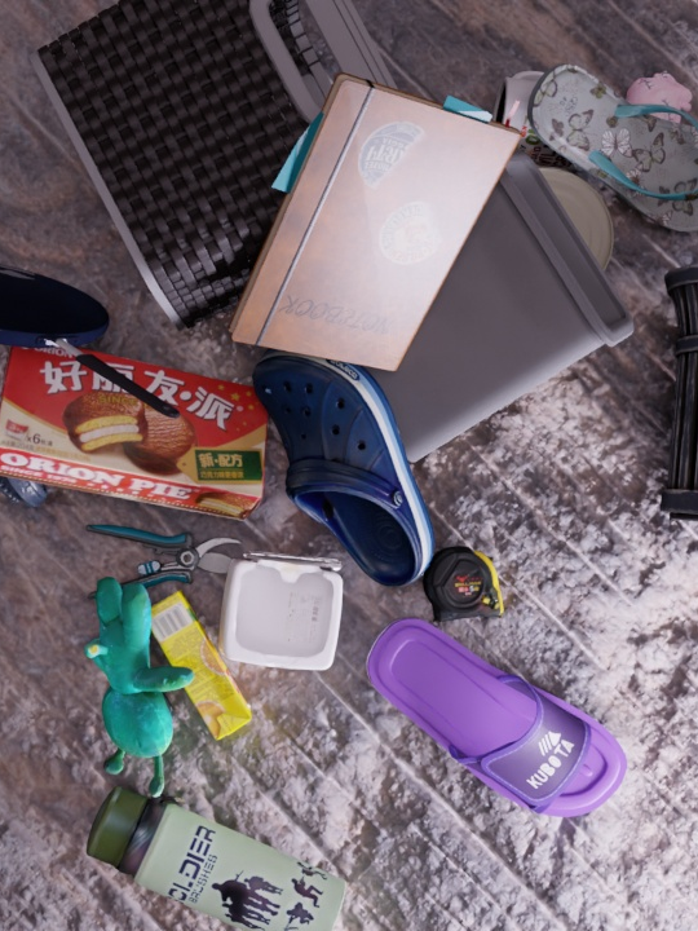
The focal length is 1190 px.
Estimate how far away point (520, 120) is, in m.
1.114
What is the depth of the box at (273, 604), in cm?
105.8
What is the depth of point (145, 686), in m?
1.024
